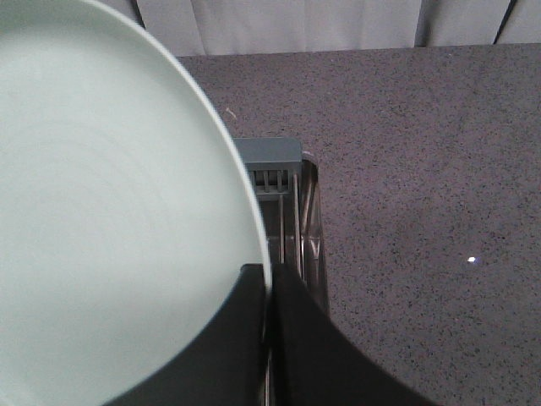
20 centimetres: is the plate at pixel <109, 221> farther than that from the camera?
(a) Yes
(b) No
b
Answer this for the image: point <407, 18> closer to the camera than point <265, 301>?
(a) No
(b) Yes
a
what depth is point <311, 174> at
(a) 48 centimetres
(b) 26 centimetres
a
How far does the camera sit from point <509, 331>?
(a) 108 centimetres
(b) 52 centimetres
(c) 75 centimetres
(d) 36 centimetres
d
Need the farther of point <168, 309> and point <295, 115> from the camera.
(a) point <168, 309>
(b) point <295, 115>
b
